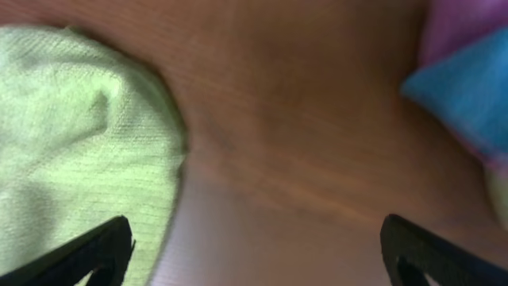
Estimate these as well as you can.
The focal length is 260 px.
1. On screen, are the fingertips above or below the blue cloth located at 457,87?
Below.
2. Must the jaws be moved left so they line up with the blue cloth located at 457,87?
no
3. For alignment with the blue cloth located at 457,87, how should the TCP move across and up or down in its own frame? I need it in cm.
Right by 16.4 centimetres, then up by 2.6 centimetres.
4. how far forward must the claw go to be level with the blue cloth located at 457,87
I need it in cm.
Approximately 13.3 centimetres.
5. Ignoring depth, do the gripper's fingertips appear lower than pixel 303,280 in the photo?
No.
